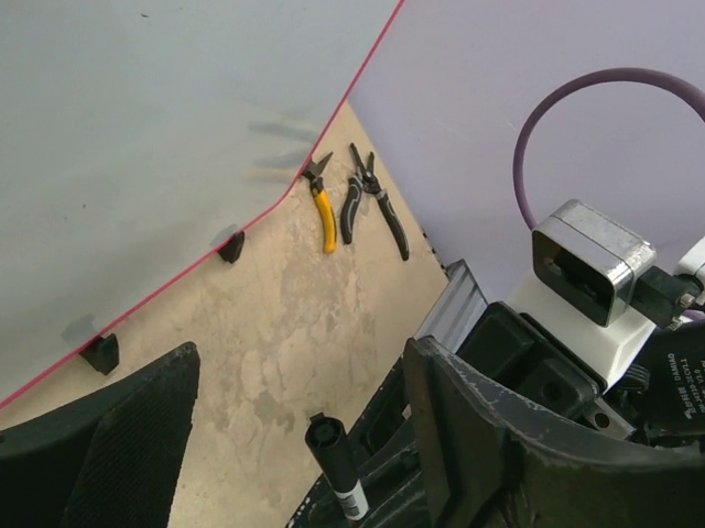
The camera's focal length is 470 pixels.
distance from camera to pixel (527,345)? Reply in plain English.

The distance between the camera and pixel (527,345) comes out to 209 millimetres.

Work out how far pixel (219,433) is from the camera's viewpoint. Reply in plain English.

The picture puts pixel (219,433) at a depth of 370 millimetres.

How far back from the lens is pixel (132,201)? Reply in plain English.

Along the camera's viewing axis, pixel (132,201) is 220 millimetres out.

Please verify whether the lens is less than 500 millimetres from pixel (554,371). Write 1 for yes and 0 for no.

1

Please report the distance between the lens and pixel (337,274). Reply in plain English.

In this image, the depth of pixel (337,274) is roughly 546 millimetres.

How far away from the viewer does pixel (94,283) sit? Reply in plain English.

The estimated depth of pixel (94,283) from the camera is 248 millimetres.

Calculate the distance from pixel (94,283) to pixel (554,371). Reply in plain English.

From pixel (94,283) to pixel (554,371) it is 231 millimetres.

